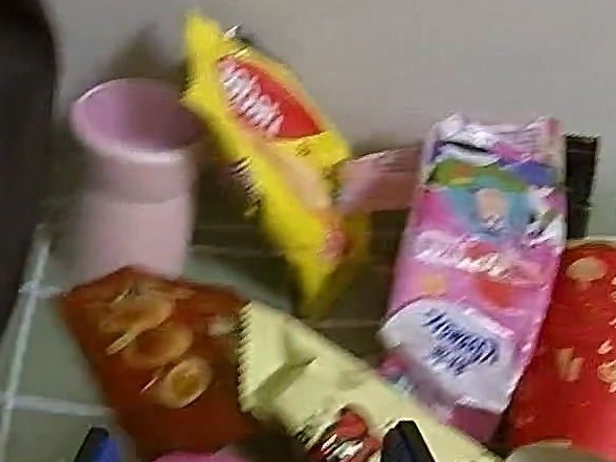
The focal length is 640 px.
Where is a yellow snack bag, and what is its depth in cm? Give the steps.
Position in the image: (265, 155)
Opposite edges: (203, 16), (349, 266)
Size in pixels = sqrt((349 - 203)**2 + (266 - 16)**2) = 290 px
Actual size ~ 10.9 cm
Depth = focal length * actual size / size in pixels = 640 * 10.9 / 290 = 24.1 cm
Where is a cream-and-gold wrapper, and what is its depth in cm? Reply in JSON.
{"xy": [317, 375], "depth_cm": 18.4}
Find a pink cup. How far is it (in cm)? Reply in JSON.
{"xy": [134, 187], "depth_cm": 20.9}
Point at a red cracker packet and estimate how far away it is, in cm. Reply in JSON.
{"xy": [160, 365], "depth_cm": 20.5}
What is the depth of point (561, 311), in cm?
21.8
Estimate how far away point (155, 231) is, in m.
0.228
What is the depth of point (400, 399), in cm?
18.6
